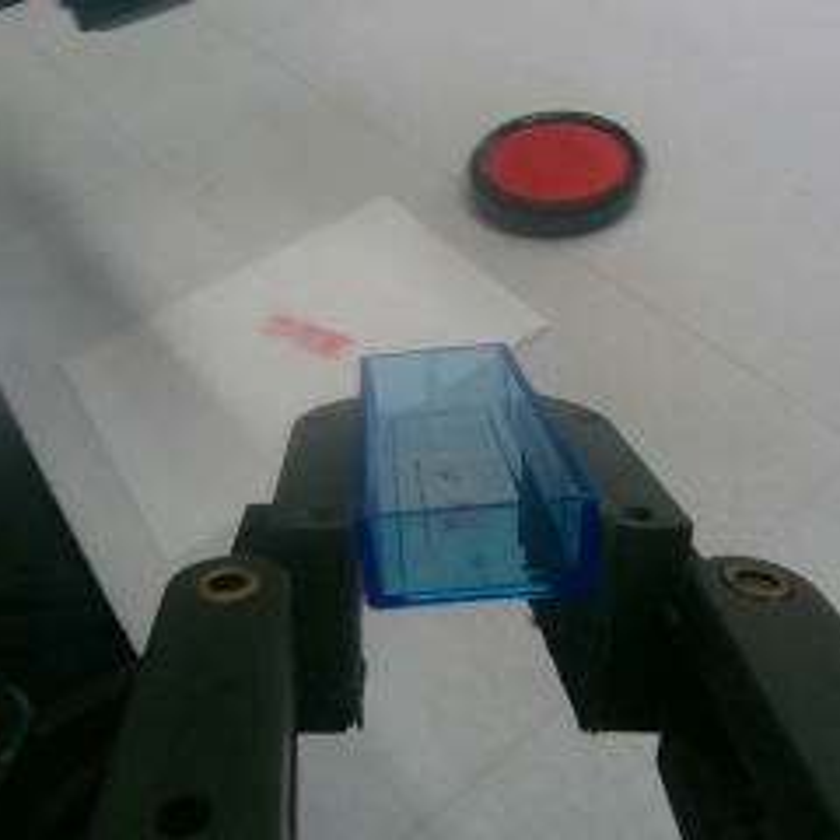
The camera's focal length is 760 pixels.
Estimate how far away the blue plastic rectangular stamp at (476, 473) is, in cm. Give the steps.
Physical size: about 2.4 cm
Edge pixels: (362, 480), (579, 467)
Apparent size = sqrt((579 - 362)^2 + (480 - 467)^2) = 217 px
Depth = focal length * physical size / apparent size = 760 * 2.4 / 217 = 8.4 cm
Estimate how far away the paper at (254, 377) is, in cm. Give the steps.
Physical size: about 14.6 cm
Edge pixels: (119, 466), (450, 249)
Apparent size = sqrt((450 - 119)^2 + (466 - 249)^2) = 396 px
Depth = focal length * physical size / apparent size = 760 * 14.6 / 396 = 28.0 cm
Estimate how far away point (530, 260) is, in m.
0.29
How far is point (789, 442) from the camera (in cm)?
22.3
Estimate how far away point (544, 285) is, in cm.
27.7
